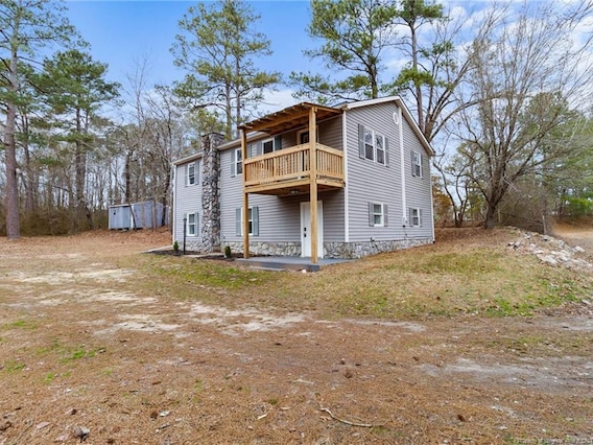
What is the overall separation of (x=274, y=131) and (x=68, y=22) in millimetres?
17341

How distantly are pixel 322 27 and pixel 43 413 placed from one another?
847 inches

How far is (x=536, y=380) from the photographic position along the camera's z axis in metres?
3.41

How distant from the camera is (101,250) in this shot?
1817 centimetres

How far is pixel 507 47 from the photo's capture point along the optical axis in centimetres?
1429

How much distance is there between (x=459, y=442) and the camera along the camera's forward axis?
233 centimetres

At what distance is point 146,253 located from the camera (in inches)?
645

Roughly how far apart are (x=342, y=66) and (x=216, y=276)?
53.6ft

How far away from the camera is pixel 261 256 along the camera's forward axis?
14.1 m

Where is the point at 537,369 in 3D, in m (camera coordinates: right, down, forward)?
(2.69, 1.64, 3.72)

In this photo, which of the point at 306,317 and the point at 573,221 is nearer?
the point at 306,317

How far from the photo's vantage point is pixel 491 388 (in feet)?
10.6

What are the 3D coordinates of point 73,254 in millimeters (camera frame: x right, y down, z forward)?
(-10850, 1549, 16119)

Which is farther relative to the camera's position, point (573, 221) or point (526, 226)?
point (573, 221)

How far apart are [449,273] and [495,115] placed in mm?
10340

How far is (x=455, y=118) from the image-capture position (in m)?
18.3

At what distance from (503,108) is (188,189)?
1611 centimetres

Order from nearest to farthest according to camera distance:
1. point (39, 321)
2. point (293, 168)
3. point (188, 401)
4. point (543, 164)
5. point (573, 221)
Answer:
point (188, 401) < point (39, 321) < point (293, 168) < point (543, 164) < point (573, 221)

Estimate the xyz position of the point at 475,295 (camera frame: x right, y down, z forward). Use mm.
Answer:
(3806, 1543, 7076)

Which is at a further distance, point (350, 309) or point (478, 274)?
point (478, 274)

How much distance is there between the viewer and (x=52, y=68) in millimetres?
20417

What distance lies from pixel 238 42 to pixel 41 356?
23.8m

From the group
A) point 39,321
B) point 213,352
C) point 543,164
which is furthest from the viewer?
point 543,164
